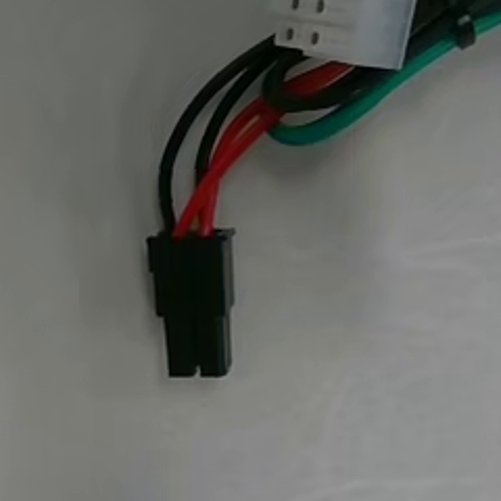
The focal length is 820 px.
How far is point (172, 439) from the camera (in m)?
0.162
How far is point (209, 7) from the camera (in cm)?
14.6
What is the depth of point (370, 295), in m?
0.155
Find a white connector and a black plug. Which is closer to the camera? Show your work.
White connector: pixel (372, 15), depth ≈ 11.6 cm
Black plug: pixel (195, 289), depth ≈ 14.4 cm
Depths: 11.6 < 14.4
Answer: white connector
